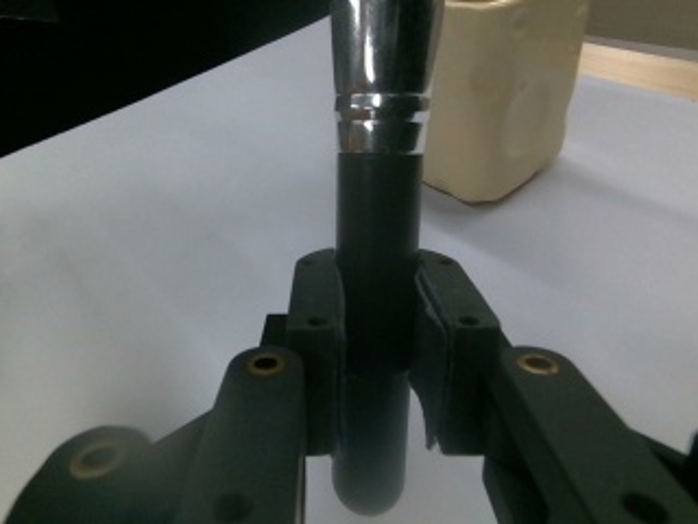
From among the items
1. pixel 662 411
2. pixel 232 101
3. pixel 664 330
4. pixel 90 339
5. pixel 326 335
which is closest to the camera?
pixel 326 335

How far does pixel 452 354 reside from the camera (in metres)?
0.07

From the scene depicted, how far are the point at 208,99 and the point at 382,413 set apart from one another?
0.42 m

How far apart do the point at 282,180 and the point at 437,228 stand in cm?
11.6

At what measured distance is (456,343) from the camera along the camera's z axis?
0.225 feet

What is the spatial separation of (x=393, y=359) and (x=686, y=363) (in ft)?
0.53

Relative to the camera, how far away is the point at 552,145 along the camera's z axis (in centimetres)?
26.7

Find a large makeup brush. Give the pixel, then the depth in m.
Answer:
(378, 219), 0.074 m

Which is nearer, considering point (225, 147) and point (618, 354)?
point (618, 354)

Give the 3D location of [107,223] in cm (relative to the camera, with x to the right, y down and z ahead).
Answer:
(-16.4, -2.6, 31.5)

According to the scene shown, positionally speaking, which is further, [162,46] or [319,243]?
[162,46]

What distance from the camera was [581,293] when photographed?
217 millimetres

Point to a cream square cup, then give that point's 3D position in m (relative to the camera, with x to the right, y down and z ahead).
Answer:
(504, 92), at (0.072, -0.078, 0.220)

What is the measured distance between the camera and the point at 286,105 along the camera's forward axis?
15.84 inches

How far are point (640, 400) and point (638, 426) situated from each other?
0.01 metres

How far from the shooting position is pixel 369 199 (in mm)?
73

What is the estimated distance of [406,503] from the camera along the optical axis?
0.541ft

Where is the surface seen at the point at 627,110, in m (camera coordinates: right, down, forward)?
(0.183, -0.100, 0.317)

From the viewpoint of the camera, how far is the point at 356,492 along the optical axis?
0.09 metres
